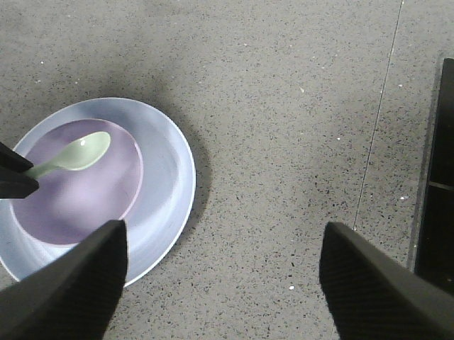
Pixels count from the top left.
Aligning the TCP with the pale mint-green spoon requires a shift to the left.
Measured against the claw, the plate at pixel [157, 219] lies left.
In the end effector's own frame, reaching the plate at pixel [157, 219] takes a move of 7.2 cm left, 12.1 cm down and 22.4 cm forward.
